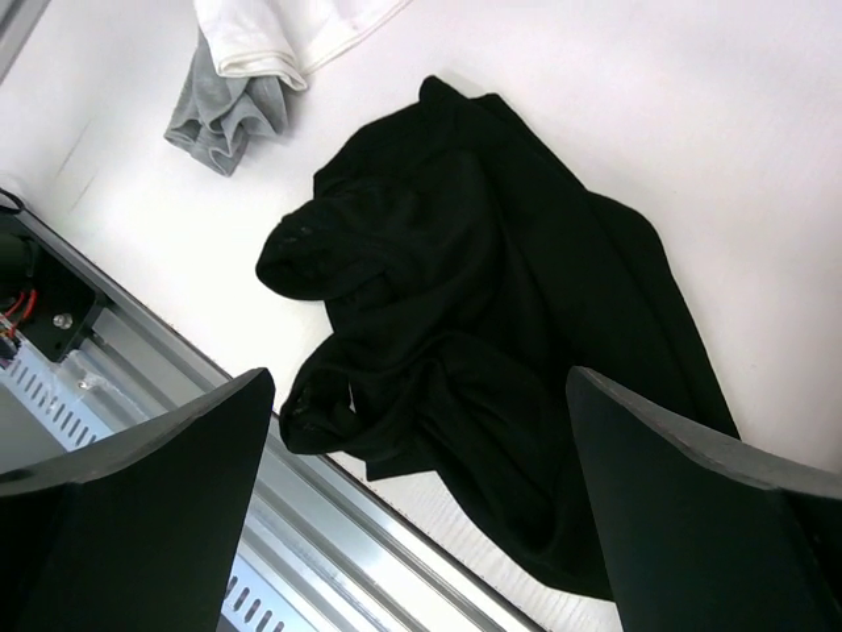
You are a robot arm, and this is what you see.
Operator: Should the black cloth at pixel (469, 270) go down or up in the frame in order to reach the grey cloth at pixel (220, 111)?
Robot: up
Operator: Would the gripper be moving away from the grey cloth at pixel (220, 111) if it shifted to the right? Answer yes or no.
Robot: yes
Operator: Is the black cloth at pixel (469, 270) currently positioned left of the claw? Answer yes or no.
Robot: no
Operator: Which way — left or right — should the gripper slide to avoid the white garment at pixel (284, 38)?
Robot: right
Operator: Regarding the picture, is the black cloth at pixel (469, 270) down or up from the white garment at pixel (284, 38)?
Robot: down
